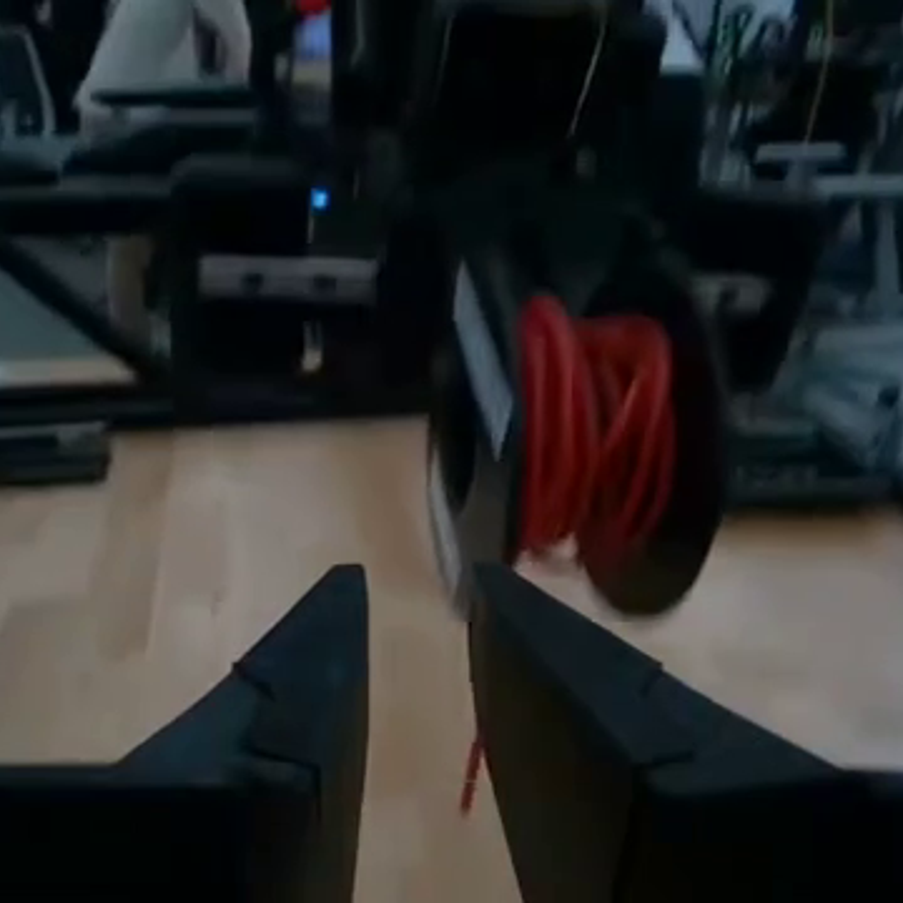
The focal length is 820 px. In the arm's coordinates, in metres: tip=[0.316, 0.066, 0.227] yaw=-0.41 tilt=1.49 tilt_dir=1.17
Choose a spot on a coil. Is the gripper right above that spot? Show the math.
Coil: pixel (593, 425)
Spot straight below the gripper: below the picture
Gap right in the picture ≈ 0.040 m
Gap up in the picture ≈ 0.059 m
Picture right, in the arm's axes = (cos(yaw), sin(yaw)) = (cos(-0.41), sin(-0.41)) = (0.917, -0.399)
Picture up, in the arm's axes = (-sin(yaw), cos(yaw)) = (0.399, 0.917)
Move = gap right · picture right + gap up · picture up = 0.040 · (0.917, -0.399) + 0.059 · (0.399, 0.917) = (0.060, 0.038) m
Target = tip + move = (0.316, 0.066) + (0.060, 0.038) = (0.376, 0.104) m
Distance to move = √(0.060² + 0.038²) = 0.071 m
Lined up (within 0.02 m)? 0.071 ≥ 0.02, so no
